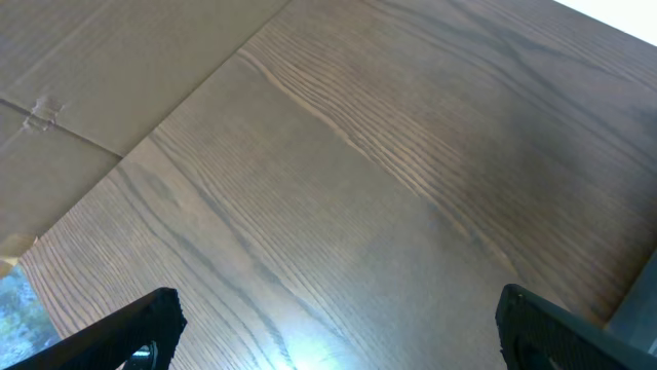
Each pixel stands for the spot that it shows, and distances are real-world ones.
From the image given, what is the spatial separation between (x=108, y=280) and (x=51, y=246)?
0.119 meters

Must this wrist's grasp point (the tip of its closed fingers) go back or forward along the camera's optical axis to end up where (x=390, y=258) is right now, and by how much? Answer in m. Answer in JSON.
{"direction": "forward", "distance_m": 0.301}

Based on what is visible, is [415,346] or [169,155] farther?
[169,155]

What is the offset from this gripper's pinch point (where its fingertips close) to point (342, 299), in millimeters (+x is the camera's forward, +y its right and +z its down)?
(296, 14, 100)

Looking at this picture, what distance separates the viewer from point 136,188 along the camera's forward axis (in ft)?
1.615

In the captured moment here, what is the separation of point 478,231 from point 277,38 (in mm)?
417

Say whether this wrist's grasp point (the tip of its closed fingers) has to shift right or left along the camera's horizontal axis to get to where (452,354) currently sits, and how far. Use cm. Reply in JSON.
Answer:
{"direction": "right", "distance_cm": 13.0}

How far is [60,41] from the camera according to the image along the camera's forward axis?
37.2cm

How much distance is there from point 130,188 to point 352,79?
1.202 ft

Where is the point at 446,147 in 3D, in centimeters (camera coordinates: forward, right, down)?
(42.9, 14.8, -4.9)

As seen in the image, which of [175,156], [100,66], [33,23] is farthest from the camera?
[175,156]

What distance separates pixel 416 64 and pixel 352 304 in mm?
339

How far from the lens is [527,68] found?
44.5 cm

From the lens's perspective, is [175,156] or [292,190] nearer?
[292,190]

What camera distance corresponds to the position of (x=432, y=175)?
0.420 meters

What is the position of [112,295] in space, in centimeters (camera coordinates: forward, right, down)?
(44.5, -29.5, 14.8)

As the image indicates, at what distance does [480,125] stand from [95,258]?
21.98 inches

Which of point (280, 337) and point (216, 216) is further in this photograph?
point (216, 216)

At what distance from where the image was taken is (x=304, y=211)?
435 millimetres

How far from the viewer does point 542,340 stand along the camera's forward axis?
7.0 cm

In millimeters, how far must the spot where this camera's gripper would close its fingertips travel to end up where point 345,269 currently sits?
314

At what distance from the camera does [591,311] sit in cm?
34.4

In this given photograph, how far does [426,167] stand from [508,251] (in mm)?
136

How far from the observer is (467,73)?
0.458 meters

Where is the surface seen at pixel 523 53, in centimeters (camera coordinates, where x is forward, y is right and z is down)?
(45.3, 26.3, -18.0)

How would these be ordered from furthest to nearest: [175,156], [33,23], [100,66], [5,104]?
[175,156], [100,66], [5,104], [33,23]

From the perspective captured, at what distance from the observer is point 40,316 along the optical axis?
0.494 metres
